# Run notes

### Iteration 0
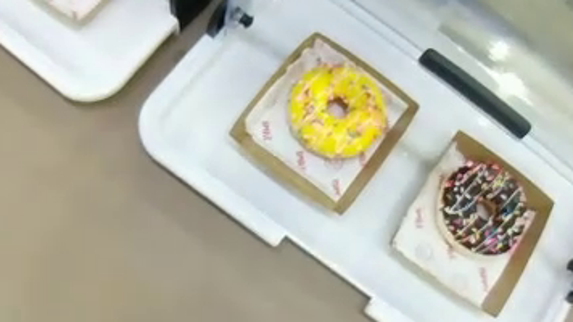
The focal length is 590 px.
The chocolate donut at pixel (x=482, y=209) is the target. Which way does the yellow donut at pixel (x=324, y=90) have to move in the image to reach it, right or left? right
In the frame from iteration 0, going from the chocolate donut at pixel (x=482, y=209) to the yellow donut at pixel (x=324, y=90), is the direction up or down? up

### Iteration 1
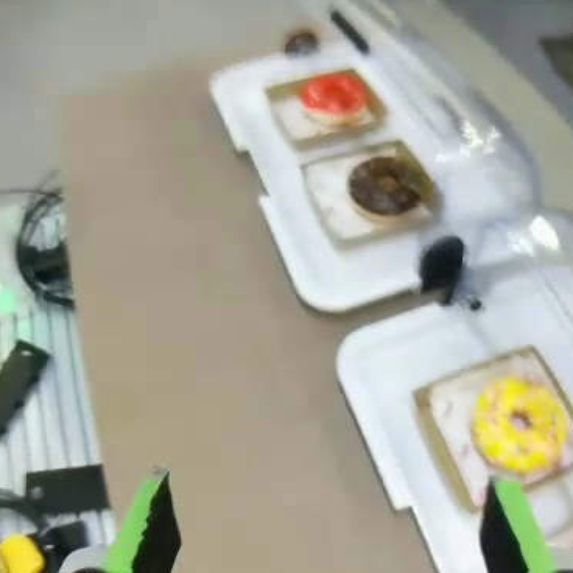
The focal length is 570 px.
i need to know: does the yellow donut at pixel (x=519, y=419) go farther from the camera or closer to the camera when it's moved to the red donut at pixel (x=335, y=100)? farther
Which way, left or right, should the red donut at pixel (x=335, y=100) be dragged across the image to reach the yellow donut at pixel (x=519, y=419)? right
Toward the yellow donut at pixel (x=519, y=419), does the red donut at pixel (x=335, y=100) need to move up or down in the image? down
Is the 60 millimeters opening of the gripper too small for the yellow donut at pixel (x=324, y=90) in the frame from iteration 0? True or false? true
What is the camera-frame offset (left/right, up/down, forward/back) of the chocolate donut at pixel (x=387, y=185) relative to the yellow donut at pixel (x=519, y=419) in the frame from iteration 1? 102 millimeters to the left, 257 millimeters up and 154 millimeters forward
